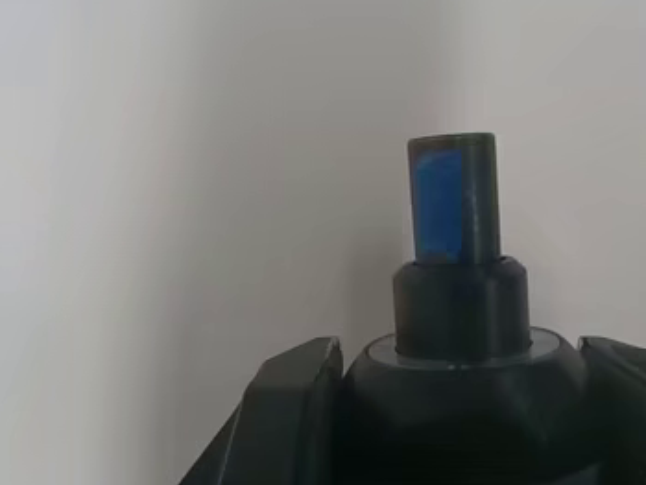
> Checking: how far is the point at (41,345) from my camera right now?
I'd say 5.2 inches.
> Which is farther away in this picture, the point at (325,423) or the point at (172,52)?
The point at (172,52) is the farther one.
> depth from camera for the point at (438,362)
Estimated at 3.2 inches.
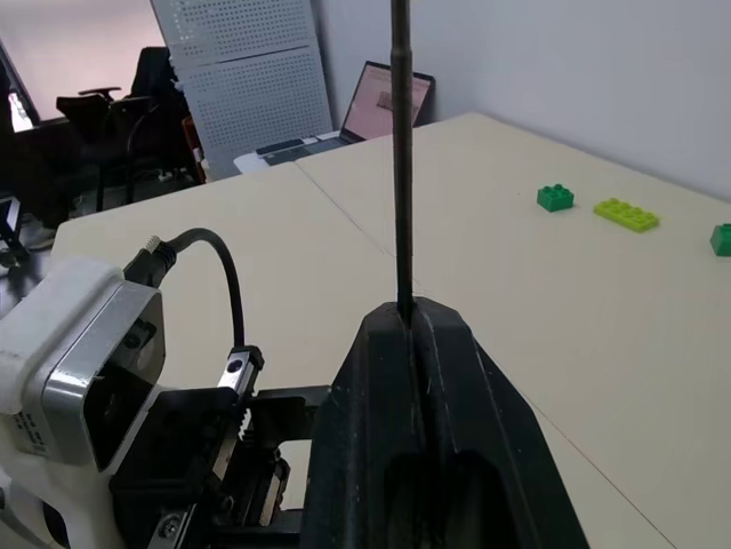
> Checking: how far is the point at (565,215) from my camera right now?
I'd say 21.6 inches.
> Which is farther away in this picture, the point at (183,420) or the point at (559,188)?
The point at (559,188) is the farther one.
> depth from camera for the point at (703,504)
Estimated at 10.4 inches.
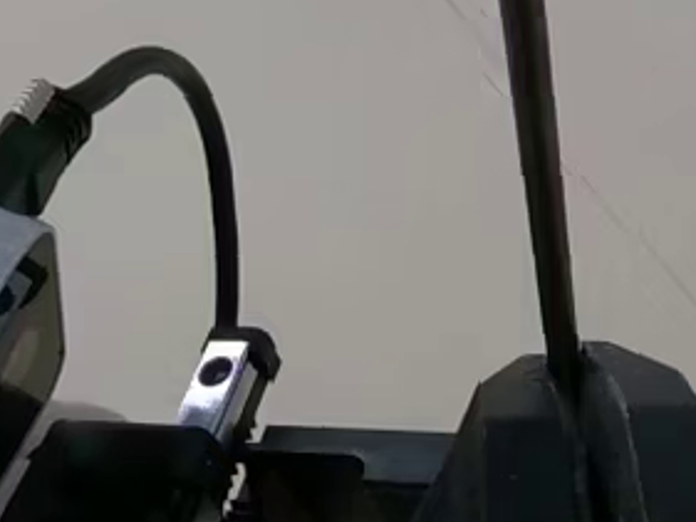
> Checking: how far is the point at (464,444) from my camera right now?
I'd say 3.0 inches.
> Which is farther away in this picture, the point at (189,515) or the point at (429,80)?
The point at (429,80) is the farther one.
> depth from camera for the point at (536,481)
Estimated at 2.7 inches.
